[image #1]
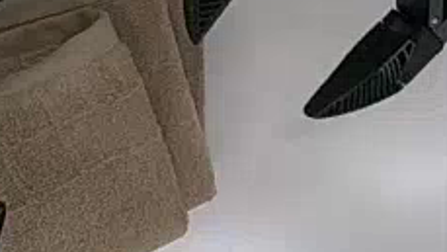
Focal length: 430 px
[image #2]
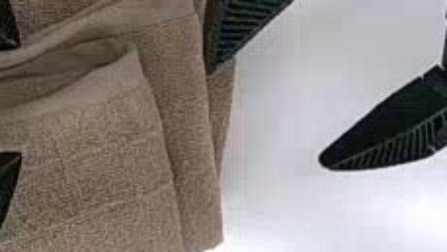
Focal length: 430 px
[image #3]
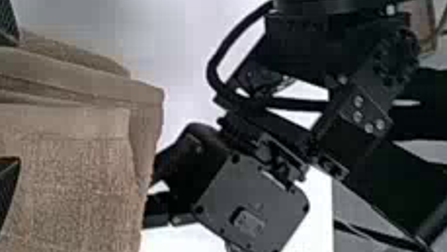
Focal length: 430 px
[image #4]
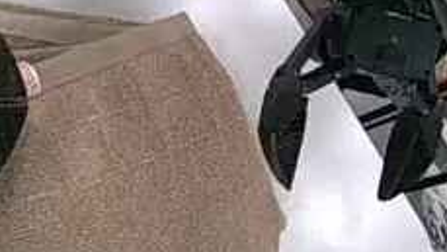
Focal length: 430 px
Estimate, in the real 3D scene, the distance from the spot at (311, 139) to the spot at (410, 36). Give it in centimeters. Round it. 19cm
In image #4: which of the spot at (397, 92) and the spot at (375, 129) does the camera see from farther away the spot at (375, 129)
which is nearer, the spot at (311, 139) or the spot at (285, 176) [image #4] the spot at (285, 176)
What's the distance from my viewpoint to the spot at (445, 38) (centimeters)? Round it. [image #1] 26cm
